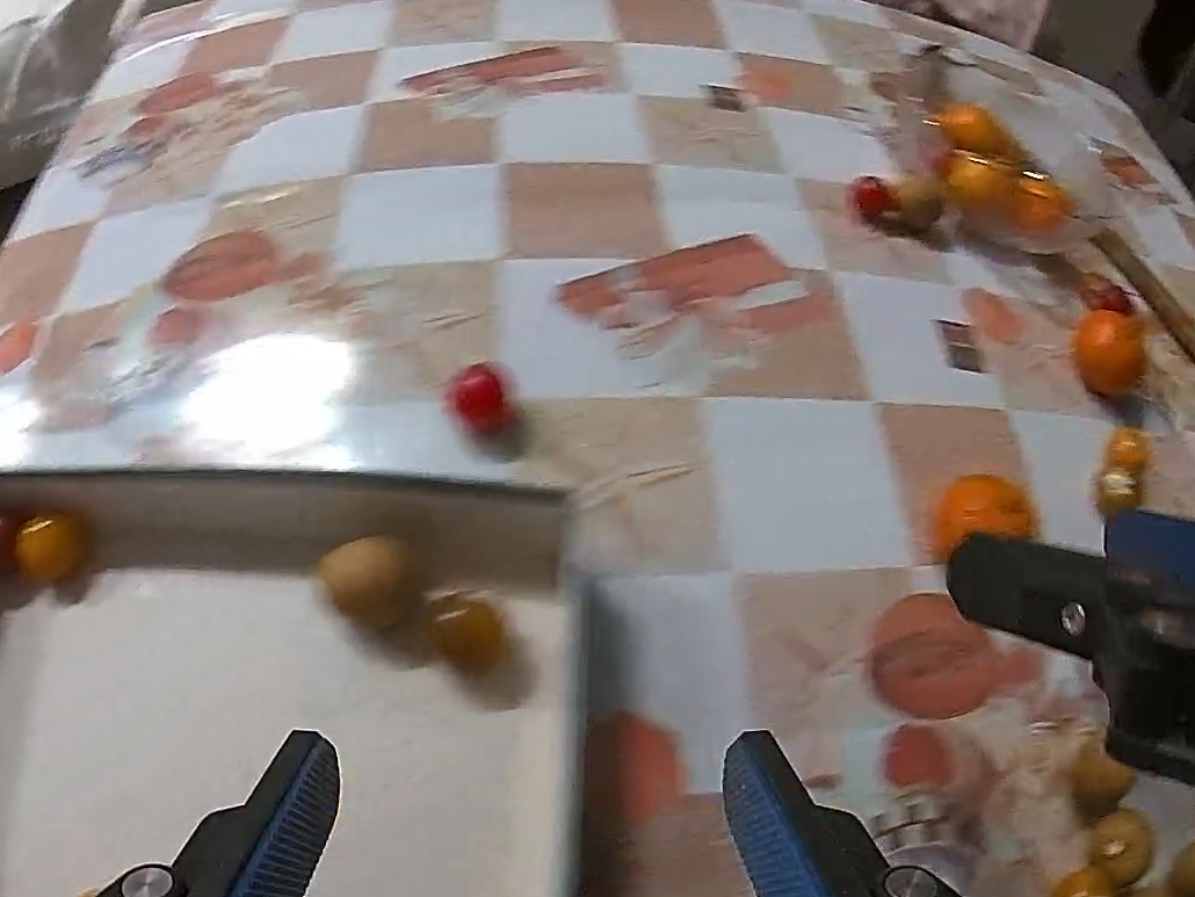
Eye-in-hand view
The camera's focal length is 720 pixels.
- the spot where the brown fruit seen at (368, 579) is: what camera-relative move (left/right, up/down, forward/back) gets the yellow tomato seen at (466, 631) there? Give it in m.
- 0.026 metres to the left; 0.013 metres up; 0.000 metres back
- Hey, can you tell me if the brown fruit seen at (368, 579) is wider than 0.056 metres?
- no
